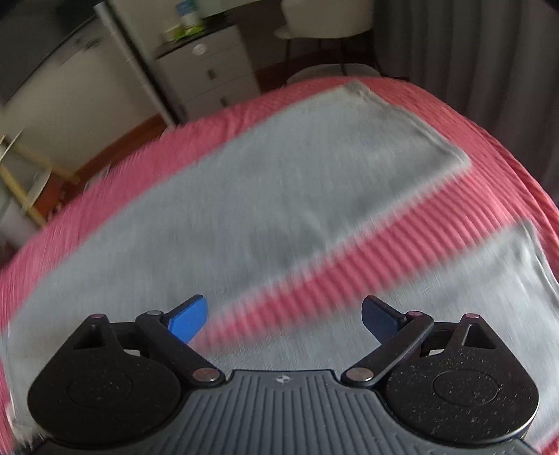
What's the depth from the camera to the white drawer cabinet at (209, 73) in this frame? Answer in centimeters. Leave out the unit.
103.4
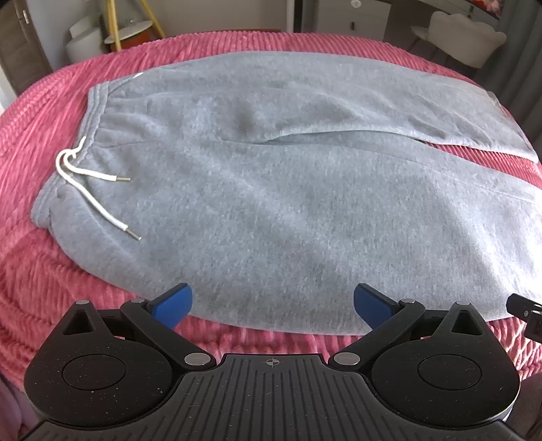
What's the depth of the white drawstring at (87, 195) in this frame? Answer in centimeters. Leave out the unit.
22.9
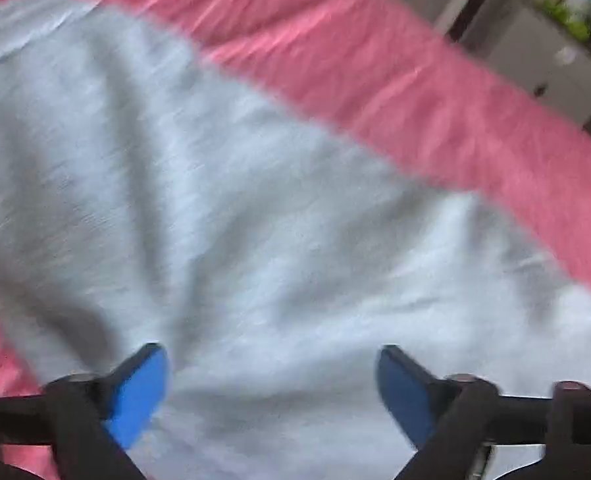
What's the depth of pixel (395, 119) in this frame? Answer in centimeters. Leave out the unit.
39.2
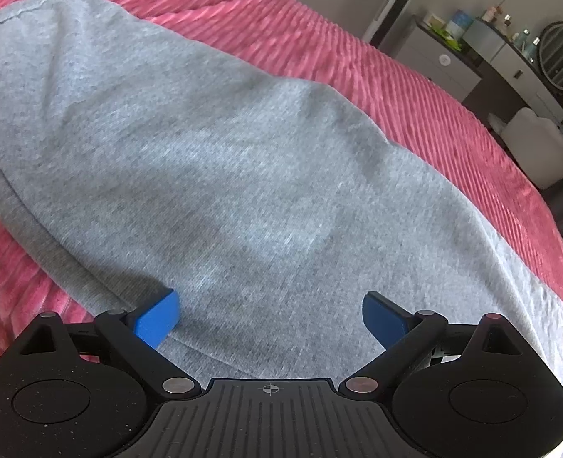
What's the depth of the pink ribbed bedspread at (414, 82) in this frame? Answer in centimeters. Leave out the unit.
45.7
